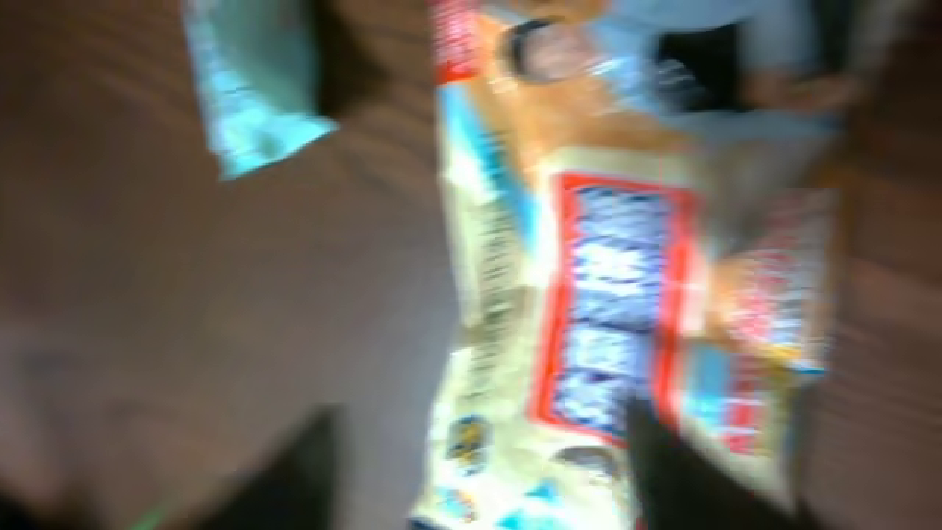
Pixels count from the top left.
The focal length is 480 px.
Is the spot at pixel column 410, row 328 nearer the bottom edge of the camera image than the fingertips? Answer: no
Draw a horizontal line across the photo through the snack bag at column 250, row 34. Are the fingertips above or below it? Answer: below
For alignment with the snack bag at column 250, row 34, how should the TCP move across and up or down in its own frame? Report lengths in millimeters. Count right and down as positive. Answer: -82, -75
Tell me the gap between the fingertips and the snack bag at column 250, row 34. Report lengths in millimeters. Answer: 167
